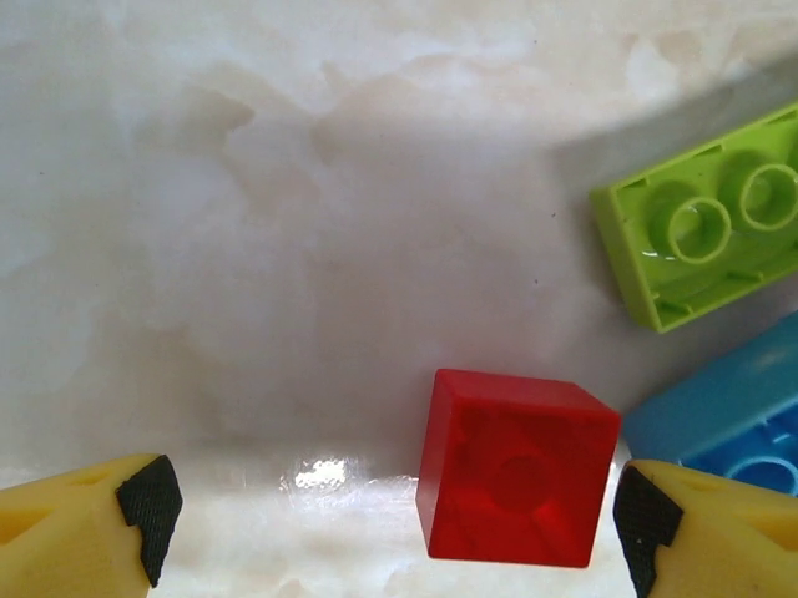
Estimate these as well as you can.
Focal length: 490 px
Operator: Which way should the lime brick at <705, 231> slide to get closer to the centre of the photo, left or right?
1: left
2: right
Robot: 1
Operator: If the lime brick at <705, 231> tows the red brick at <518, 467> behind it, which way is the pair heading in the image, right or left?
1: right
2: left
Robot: 1
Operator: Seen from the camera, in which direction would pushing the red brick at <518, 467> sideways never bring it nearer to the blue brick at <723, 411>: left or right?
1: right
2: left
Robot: 2
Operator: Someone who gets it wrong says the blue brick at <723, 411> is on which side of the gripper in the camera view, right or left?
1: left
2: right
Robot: 1
